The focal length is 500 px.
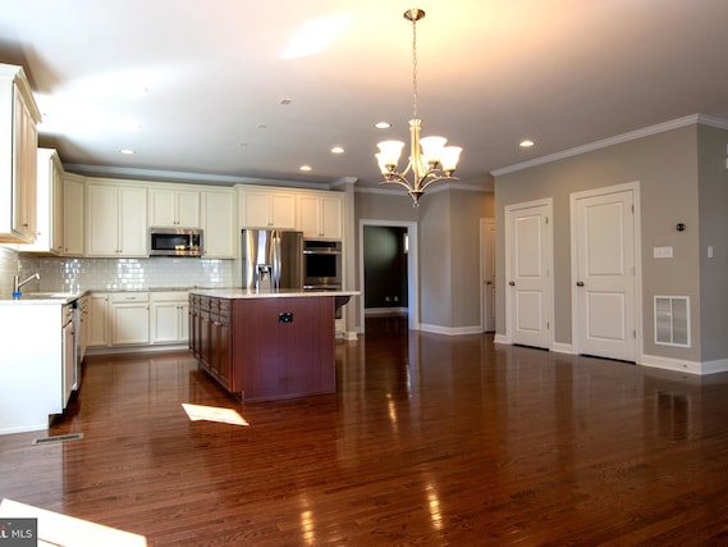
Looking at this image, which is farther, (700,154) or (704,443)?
(700,154)

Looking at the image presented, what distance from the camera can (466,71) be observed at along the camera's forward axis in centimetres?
381

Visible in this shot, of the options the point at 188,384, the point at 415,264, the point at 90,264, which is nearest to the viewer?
the point at 188,384

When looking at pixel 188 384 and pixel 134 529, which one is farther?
pixel 188 384

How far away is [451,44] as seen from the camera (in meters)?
3.36

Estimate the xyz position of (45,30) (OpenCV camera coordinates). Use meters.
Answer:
(-2.04, -1.56, 3.17)

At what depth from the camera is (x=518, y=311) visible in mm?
7194

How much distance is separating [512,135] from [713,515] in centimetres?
431

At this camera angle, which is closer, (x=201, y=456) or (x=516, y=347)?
(x=201, y=456)

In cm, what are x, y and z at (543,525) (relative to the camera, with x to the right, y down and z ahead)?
(72, 102, 202)

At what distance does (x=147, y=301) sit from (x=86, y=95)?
3106 millimetres

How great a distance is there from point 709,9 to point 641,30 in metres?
0.36

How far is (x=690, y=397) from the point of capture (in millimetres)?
4121

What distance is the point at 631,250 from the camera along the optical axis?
223 inches

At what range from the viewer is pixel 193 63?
3642 millimetres

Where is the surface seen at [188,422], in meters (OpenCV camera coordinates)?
(-1.24, 1.05, 3.51)

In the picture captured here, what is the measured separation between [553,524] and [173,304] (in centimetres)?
590

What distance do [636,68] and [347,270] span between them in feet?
16.6

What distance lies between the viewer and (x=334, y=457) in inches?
110

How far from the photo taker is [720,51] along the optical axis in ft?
11.7

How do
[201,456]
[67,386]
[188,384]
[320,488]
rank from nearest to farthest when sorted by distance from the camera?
[320,488] → [201,456] → [67,386] → [188,384]

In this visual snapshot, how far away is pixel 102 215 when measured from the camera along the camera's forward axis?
6.61 metres

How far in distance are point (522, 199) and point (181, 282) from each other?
16.7 ft
